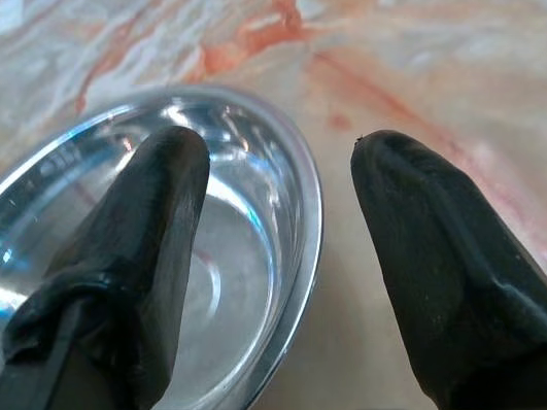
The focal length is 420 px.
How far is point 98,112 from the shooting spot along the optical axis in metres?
0.178

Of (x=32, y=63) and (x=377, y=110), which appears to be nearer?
(x=377, y=110)

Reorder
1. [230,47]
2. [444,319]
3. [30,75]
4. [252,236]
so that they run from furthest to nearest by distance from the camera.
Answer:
[30,75], [230,47], [252,236], [444,319]

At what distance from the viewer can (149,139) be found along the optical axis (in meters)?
0.088

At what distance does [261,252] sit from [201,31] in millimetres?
224

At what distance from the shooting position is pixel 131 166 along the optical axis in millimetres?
74

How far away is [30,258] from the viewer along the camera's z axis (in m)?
0.177

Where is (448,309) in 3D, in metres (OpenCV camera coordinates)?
(0.026, 0.015, 0.062)

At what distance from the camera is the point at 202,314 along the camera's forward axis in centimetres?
15.6

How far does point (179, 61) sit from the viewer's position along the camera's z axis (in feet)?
0.971

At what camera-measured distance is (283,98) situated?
0.774ft

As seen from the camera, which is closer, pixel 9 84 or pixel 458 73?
pixel 458 73

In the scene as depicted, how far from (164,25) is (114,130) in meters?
0.202

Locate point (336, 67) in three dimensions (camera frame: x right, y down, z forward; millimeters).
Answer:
(37, -81, 242)

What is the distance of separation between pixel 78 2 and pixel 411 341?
0.510 m

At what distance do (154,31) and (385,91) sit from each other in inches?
8.48

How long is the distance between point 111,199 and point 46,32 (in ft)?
1.515

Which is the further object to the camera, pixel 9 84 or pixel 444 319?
pixel 9 84

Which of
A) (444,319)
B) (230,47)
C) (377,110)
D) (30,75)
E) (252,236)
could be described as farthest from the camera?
(30,75)

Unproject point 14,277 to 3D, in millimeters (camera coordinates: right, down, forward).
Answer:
(-107, 30, 171)

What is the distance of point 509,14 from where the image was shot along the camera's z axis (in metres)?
0.233

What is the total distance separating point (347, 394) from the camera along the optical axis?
12.2 cm

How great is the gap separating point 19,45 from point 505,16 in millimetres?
448
